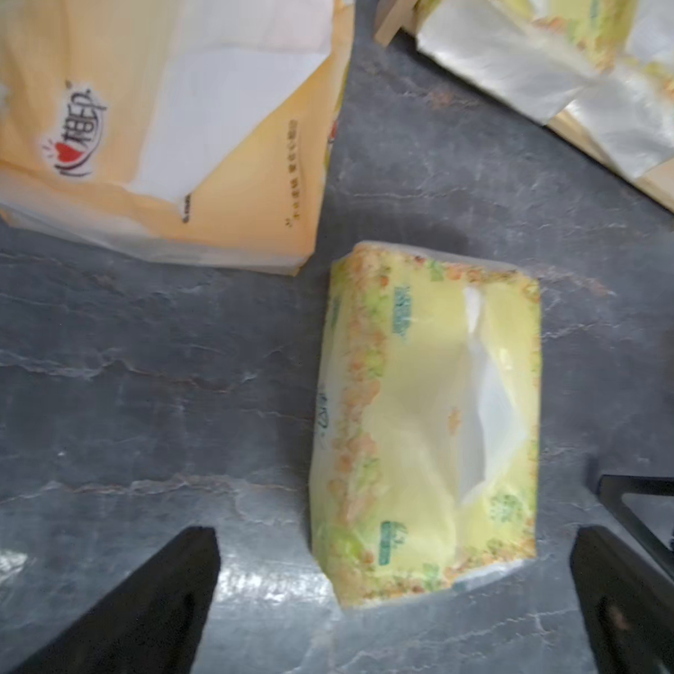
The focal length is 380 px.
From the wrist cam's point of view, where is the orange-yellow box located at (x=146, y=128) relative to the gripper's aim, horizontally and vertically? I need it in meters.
left: 0.075, then up: 0.088
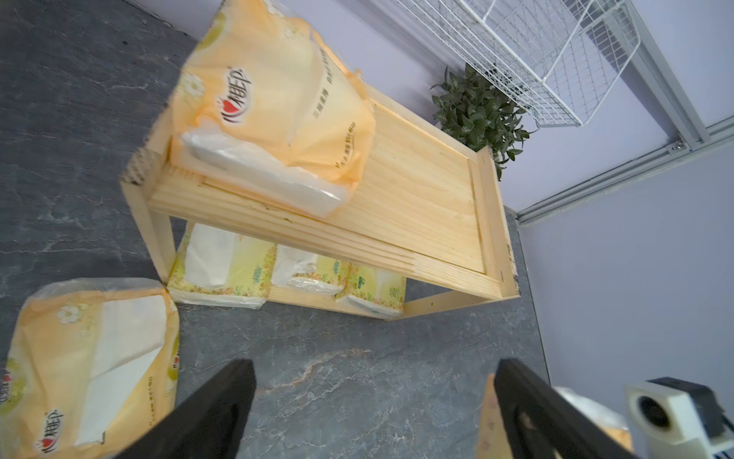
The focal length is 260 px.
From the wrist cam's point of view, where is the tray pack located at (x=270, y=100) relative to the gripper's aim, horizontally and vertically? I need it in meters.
left: 0.054, then up: 0.082
